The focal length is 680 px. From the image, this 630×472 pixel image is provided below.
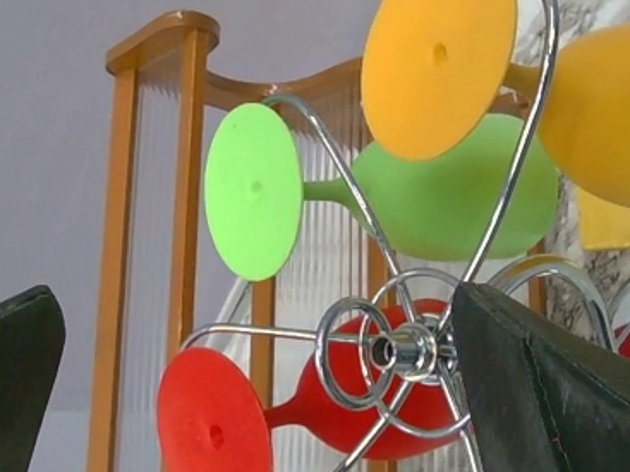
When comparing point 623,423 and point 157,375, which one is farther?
point 157,375

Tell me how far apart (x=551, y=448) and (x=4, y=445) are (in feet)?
0.298

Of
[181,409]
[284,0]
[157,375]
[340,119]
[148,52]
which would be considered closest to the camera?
[181,409]

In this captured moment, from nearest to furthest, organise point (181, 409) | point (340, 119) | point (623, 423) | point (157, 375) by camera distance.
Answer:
point (623, 423)
point (181, 409)
point (157, 375)
point (340, 119)

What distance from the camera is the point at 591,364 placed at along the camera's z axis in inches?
3.81

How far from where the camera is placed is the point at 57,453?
74.4cm

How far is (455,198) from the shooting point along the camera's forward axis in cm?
31.6

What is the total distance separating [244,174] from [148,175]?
0.614ft

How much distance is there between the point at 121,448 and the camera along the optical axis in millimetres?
432

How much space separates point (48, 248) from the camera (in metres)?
0.663

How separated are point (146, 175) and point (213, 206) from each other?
0.165 meters

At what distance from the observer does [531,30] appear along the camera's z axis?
0.581 m

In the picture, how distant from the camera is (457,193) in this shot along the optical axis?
31.6cm

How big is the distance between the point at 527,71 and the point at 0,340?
20.4 cm

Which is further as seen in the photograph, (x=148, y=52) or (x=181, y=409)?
(x=148, y=52)

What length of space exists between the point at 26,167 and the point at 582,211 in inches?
18.72

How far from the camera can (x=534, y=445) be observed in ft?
0.349

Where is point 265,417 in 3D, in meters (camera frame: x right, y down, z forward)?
(-0.019, 0.068, 0.255)

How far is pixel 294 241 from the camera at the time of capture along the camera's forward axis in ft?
0.851

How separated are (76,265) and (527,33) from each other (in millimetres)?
492

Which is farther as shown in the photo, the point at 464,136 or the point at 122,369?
the point at 122,369

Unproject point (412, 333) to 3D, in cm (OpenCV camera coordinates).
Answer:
(3.2, 3.2, 22.4)

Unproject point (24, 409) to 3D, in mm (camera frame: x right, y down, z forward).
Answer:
(-55, 33, 126)
